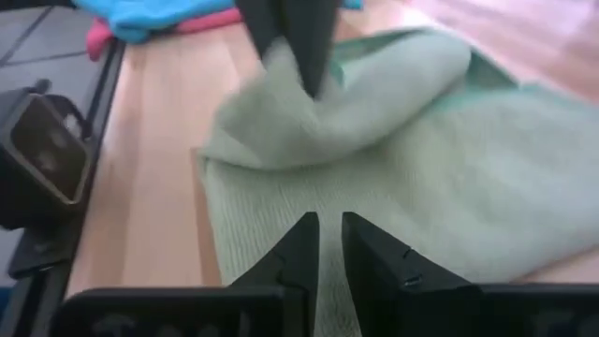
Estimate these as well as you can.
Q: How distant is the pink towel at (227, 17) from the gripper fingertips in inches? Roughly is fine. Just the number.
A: 12
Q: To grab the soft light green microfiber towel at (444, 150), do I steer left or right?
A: right
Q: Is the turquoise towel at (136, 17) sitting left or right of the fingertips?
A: left
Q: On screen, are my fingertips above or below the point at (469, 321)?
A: above
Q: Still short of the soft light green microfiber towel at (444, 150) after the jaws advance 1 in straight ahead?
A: yes
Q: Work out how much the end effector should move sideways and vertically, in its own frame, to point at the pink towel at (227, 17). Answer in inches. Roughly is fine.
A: 4 to the left, then 4 up
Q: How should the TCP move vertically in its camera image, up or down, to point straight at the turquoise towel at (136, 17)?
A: up
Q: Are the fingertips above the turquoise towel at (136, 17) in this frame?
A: no
